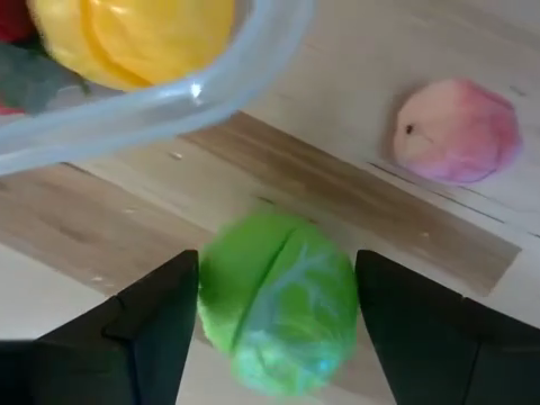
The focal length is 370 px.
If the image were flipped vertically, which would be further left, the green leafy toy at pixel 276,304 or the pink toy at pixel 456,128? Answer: the green leafy toy
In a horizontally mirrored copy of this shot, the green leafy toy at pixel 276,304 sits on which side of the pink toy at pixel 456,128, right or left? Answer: right
